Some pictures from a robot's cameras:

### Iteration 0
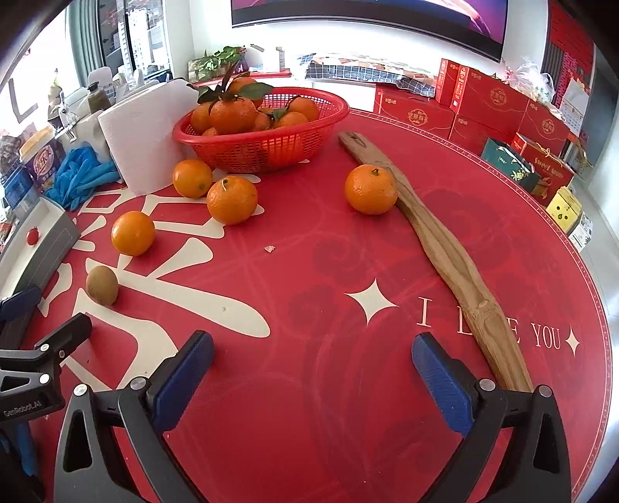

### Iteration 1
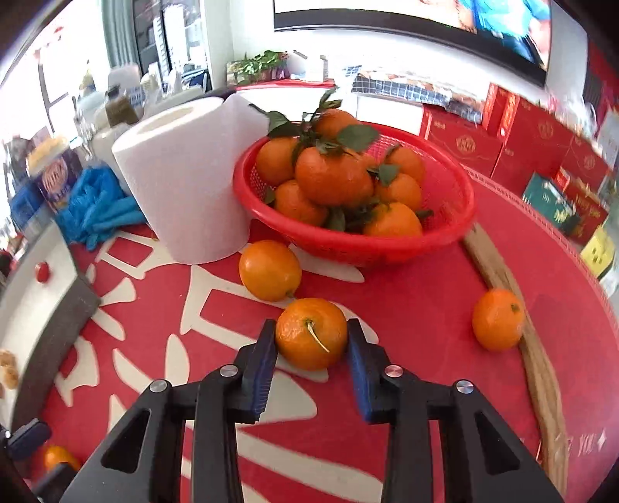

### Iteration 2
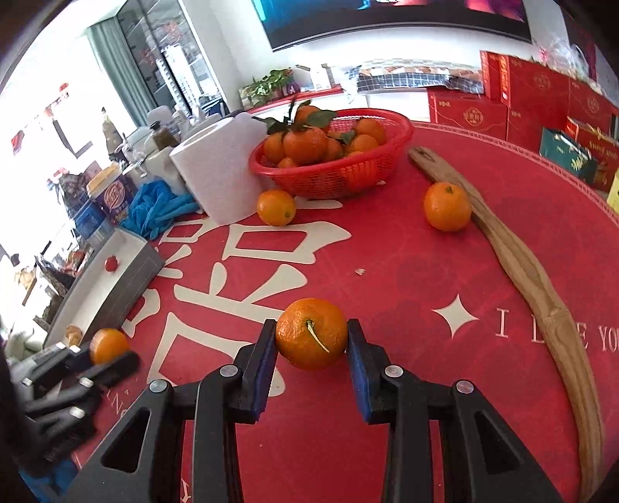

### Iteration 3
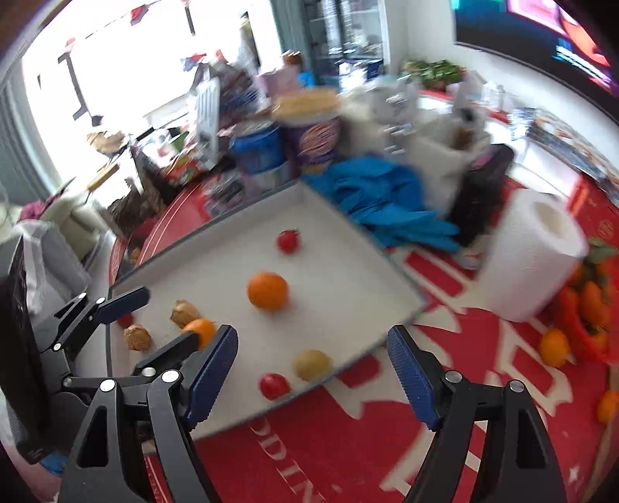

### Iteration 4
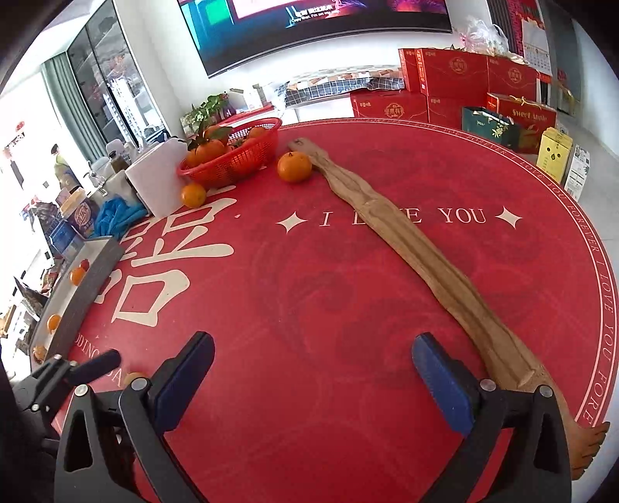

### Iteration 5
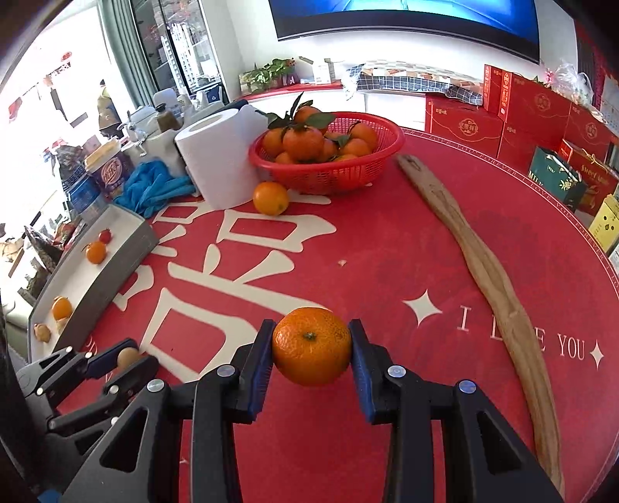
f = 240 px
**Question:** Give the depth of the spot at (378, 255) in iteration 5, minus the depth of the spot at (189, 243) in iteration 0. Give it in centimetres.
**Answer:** 3.0

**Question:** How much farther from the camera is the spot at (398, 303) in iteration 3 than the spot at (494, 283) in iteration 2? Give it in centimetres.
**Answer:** 7.7

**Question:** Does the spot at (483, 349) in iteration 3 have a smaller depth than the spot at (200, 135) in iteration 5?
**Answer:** yes

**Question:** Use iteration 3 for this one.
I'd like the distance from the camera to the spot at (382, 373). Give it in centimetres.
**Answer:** 16.8

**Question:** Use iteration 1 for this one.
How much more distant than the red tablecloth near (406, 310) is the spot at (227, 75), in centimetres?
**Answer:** 124.6

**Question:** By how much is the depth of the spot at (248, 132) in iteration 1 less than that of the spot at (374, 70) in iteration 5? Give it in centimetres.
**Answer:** 88.7

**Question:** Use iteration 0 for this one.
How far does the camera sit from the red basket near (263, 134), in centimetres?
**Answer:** 14.4

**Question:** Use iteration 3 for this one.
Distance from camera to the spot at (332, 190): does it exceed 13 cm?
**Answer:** yes

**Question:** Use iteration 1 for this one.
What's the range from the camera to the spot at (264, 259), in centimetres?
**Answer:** 12.2

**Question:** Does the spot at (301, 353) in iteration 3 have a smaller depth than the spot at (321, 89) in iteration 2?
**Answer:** yes

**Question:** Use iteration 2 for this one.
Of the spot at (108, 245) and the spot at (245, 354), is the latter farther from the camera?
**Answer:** no

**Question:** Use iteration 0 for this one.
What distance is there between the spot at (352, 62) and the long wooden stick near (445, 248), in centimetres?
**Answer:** 145.3

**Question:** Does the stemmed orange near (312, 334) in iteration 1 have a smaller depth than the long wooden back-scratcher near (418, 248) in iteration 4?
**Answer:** yes

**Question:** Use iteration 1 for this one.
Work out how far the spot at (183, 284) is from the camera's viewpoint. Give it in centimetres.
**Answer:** 15.0

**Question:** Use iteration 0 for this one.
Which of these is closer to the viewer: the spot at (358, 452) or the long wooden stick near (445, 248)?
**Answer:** spot at (358, 452)

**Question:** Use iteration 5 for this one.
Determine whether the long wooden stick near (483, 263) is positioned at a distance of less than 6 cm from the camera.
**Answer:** no

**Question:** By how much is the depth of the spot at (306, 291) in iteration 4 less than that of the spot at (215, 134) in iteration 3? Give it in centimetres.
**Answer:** 10.9

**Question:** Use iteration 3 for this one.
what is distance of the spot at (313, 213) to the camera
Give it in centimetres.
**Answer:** 28.0

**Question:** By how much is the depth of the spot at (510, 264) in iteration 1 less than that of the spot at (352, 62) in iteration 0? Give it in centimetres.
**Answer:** 84.6

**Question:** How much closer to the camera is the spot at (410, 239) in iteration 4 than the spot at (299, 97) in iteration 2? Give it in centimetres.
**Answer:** 123.8

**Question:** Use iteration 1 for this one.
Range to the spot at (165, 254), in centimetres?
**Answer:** 16.8

